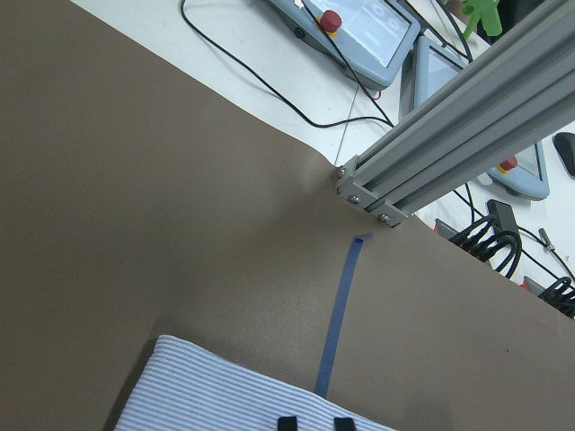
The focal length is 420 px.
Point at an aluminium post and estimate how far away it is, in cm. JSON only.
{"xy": [449, 135], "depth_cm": 28.2}
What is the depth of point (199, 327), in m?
0.26
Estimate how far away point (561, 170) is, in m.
0.86
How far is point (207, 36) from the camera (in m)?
0.52
